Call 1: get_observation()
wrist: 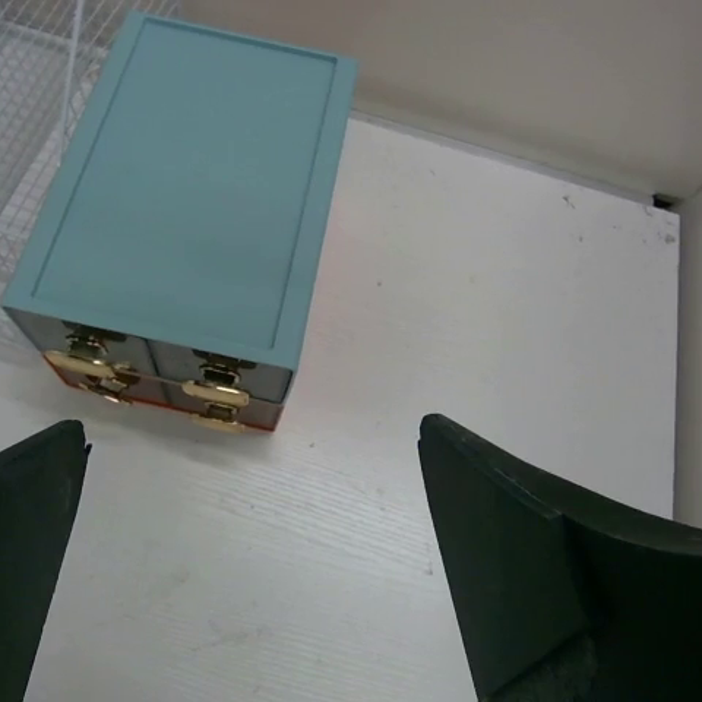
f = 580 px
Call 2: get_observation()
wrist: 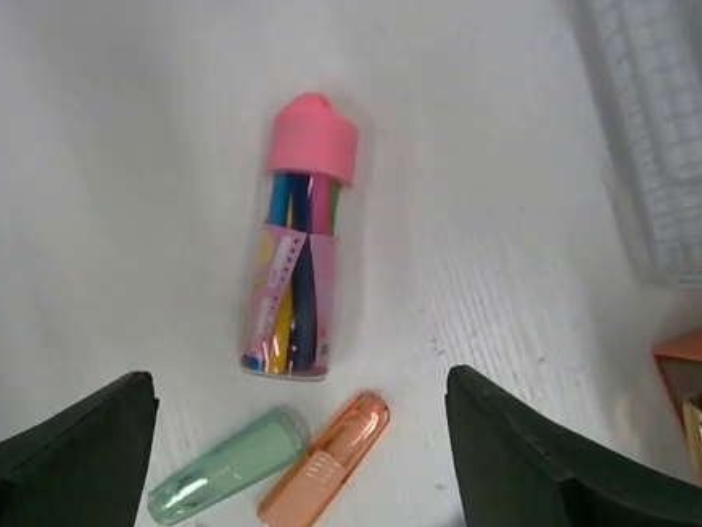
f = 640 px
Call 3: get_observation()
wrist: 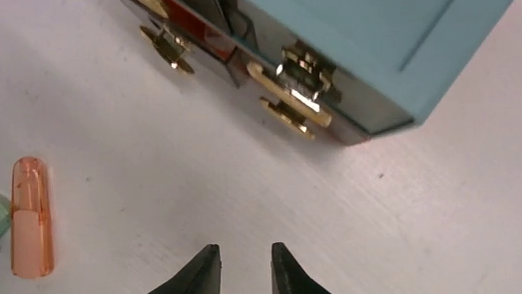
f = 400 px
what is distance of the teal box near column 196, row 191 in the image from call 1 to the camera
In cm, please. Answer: 34.2 centimeters.
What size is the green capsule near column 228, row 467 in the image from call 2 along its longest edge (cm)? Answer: 8.9 centimeters.
